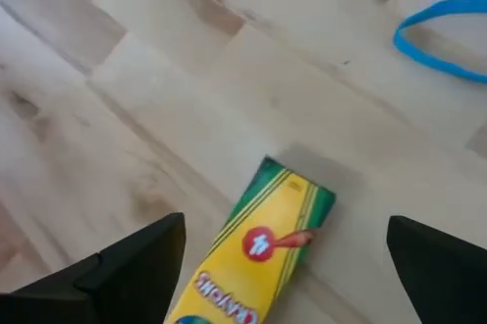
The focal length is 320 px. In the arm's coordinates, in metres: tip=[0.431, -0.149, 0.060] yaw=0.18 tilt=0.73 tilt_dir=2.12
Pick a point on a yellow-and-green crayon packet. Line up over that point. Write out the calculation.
Yellow-and-green crayon packet: at (249, 258)
Going straight down, the gripper lands at: (303, 243)
Offset right in the image ≈ -0.022 m
Offset up in the image ≈ -0.006 m
Image right, in the arm's axes = (cos(yaw), sin(yaw)) = (cos(0.18), sin(0.18)) = (0.984, 0.179)
Image up, in the arm's axes = (-sin(yaw), cos(yaw)) = (-0.179, 0.984)
Move = offset right × image right + offset up × image up = -0.022 × (0.984, 0.179) + (-0.006) × (-0.179, 0.984) = (-0.021, -0.010) m
New position = tip + move = (0.431, -0.149) + (-0.021, -0.010) = (0.410, -0.159) m
Distance to move = √((-0.021)² + (-0.010)²) = 0.023 m
Lined up already (within 0.02 m)? 0.023 ≥ 0.02, so no
